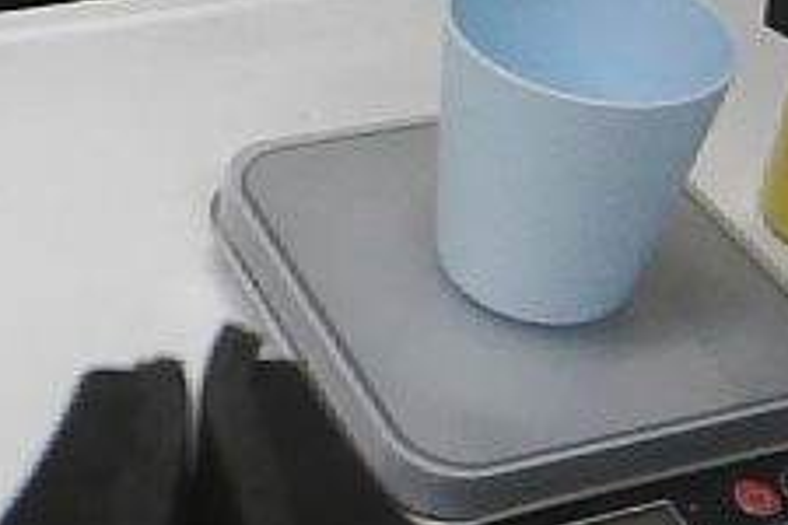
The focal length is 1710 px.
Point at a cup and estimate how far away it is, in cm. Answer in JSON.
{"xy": [579, 61], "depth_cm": 48.3}
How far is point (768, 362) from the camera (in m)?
0.47
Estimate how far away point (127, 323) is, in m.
0.52
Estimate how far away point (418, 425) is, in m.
0.44
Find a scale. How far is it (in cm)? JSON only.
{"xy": [663, 488], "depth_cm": 44.7}
